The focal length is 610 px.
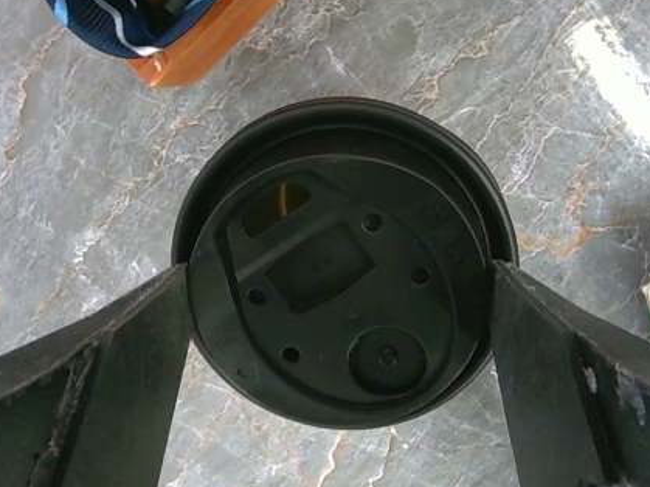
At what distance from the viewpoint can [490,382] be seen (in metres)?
0.262

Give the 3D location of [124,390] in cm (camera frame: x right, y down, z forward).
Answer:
(-3.4, 2.5, 10.7)

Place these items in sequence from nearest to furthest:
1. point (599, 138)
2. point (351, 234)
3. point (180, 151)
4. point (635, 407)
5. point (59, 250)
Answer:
point (635, 407) → point (351, 234) → point (599, 138) → point (180, 151) → point (59, 250)

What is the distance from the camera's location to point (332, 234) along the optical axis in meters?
0.146

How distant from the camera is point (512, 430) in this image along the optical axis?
129 millimetres

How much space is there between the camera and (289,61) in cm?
23.0

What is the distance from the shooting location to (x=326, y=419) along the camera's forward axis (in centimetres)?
16.3

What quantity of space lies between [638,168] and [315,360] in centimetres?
15.3

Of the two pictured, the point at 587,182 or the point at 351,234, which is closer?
the point at 351,234

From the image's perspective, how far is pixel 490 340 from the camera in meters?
0.153

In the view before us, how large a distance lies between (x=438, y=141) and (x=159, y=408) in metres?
0.088

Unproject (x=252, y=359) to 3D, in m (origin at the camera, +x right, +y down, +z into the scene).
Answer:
(-0.019, 0.029, 0.159)

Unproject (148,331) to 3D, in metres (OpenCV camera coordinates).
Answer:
(-0.034, 0.017, 0.118)

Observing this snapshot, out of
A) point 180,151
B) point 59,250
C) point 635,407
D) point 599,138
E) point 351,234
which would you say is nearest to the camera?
point 635,407

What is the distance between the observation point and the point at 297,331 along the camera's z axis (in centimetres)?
15.5

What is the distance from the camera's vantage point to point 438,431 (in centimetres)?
27.2

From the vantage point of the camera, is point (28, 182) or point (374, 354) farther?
point (28, 182)

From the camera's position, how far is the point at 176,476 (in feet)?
0.973

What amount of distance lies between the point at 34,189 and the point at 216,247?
14.9 cm

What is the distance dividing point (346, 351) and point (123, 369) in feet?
0.209

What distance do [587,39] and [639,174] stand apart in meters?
0.056

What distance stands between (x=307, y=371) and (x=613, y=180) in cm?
14.7

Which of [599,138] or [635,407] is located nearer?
[635,407]
